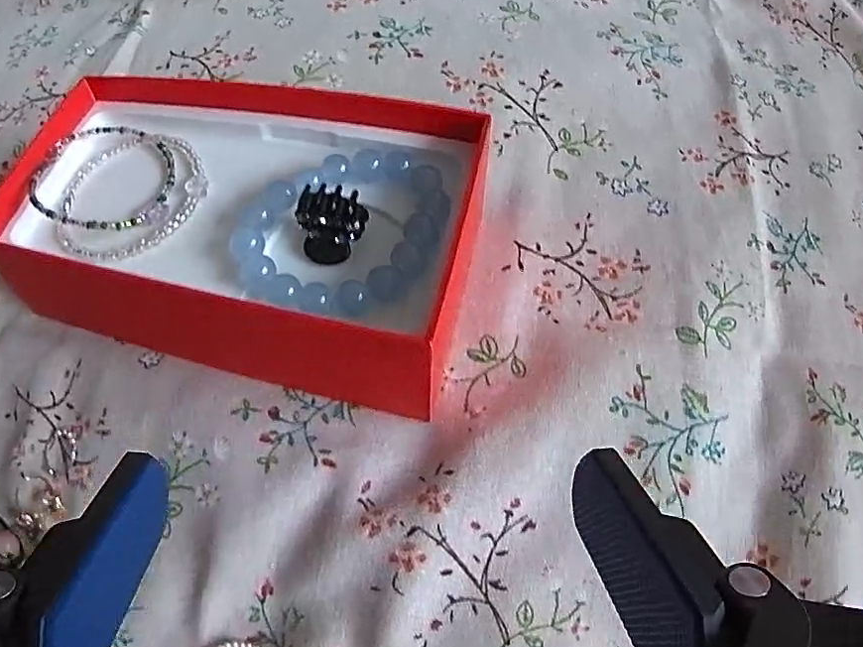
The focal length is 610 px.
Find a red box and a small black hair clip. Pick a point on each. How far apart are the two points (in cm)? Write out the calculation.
Red box: at (388, 370), depth ~ 17.6 cm
Small black hair clip: at (332, 218), depth ~ 19.0 cm
Offset in the image plane ~ 4.9 cm
Depth offset = 19.0 - 17.6 = 1.4 cm
Straight-line distance = sqrt(offset in the image plane**2 + depth offset**2) = sqrt(4.9**2 + 1.4**2) = 5.1 cm
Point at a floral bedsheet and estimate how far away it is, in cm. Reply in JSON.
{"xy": [796, 249], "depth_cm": 21.6}
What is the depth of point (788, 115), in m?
0.25
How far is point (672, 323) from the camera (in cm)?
20.5
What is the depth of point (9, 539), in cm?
18.7
